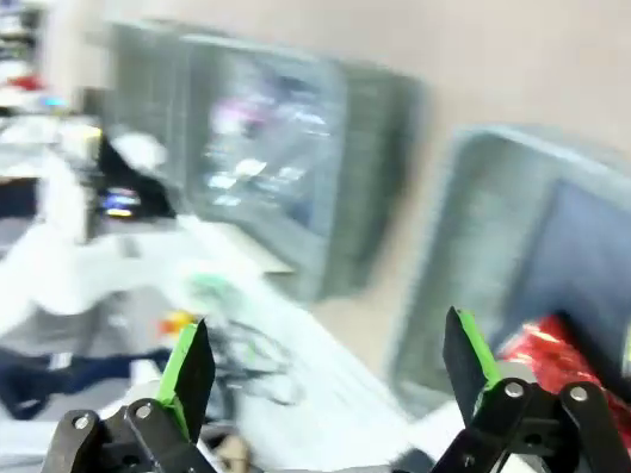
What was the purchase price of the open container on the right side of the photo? The purchase price of the container cannot be determined from the photo.
Depth-wise, how much farther is point (193, 18) than point (589, 75)? Point (193, 18) is 43.0 centimeters farther back.
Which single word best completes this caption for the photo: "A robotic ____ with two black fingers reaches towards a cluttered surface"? Gripper
Relative to the camera, is point (277, 141) nearer than the spot at (563, 367)? No.
what is distance of point (616, 354) to the camera 25.3 centimeters or so.
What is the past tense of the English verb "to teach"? The past tense of "to teach" is "taught".
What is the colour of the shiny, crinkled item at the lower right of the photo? Bright red
